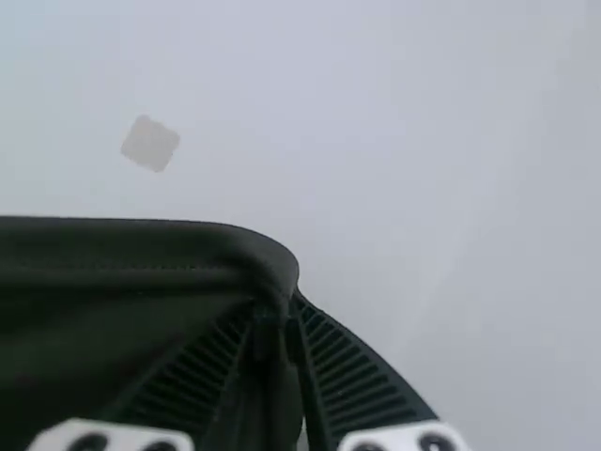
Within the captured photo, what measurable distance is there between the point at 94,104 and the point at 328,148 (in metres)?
0.30

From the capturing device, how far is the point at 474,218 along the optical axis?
0.62 meters

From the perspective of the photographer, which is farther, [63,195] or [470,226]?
[470,226]

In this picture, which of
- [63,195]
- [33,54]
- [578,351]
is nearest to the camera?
[33,54]

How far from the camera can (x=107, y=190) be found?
0.55 m

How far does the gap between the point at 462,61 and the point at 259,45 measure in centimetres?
27.6

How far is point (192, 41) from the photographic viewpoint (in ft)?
1.73

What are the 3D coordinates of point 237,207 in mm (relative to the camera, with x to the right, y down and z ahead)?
(-100, -26, 580)

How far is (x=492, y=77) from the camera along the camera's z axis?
592 mm

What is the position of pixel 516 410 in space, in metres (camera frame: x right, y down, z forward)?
(0.326, 0.291, 0.672)

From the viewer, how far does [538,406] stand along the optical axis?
26.48 inches

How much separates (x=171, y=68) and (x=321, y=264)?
32.2 centimetres

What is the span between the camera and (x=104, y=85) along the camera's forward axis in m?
0.51

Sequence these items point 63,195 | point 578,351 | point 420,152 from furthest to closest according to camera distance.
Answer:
point 578,351 → point 420,152 → point 63,195

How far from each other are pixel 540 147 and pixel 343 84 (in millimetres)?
304

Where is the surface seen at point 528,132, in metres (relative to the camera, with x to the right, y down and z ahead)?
(0.314, -0.135, 0.612)

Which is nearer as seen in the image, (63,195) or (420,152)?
(63,195)

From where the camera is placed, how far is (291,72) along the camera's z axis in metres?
0.56

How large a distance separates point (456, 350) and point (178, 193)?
1.552ft

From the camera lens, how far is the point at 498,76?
0.59m

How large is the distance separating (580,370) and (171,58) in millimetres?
754

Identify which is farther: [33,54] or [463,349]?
[463,349]

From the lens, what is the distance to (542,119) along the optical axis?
0.61 meters
